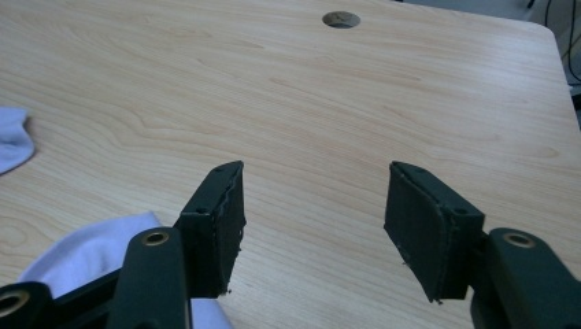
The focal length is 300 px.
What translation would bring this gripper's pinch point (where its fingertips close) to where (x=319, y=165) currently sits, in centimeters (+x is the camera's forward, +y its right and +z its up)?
(11.9, 1.4, 0.6)

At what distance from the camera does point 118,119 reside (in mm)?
268

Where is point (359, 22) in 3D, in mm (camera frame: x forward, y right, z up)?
(383, 90, 183)

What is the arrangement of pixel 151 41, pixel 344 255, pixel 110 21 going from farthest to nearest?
pixel 110 21, pixel 151 41, pixel 344 255

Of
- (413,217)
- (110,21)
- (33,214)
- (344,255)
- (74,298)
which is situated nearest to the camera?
(74,298)

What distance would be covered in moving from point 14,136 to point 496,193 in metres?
0.375

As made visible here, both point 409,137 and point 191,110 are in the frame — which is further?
point 191,110

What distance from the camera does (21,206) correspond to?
0.210 metres

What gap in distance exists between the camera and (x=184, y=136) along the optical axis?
253 mm

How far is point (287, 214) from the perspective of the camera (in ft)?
0.666

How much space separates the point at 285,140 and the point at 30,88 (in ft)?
0.892

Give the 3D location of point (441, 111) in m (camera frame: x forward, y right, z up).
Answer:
(0.270, 0.138, 0.048)

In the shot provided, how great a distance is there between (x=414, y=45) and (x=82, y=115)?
356mm

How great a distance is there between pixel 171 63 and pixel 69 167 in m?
0.153

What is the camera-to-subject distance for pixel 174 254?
0.206 ft

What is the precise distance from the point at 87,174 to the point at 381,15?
0.386 m

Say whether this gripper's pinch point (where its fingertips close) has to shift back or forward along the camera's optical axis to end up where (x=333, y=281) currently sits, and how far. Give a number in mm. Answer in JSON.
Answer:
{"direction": "forward", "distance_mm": 62}

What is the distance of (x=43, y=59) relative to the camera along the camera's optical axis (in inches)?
13.23

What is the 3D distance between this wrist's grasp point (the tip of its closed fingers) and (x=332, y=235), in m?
0.091

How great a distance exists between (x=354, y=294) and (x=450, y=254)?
0.113 metres

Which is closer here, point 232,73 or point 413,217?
point 413,217

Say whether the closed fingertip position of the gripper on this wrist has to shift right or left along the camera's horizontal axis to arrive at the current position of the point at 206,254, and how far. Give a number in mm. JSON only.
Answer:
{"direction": "left", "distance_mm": 29}

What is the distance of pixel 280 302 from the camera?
167 mm

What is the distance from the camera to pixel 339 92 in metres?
0.289

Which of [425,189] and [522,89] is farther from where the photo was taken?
[522,89]

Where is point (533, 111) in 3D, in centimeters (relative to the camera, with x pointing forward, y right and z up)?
(26.9, 22.2, 4.8)

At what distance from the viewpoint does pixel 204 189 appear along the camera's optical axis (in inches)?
3.26
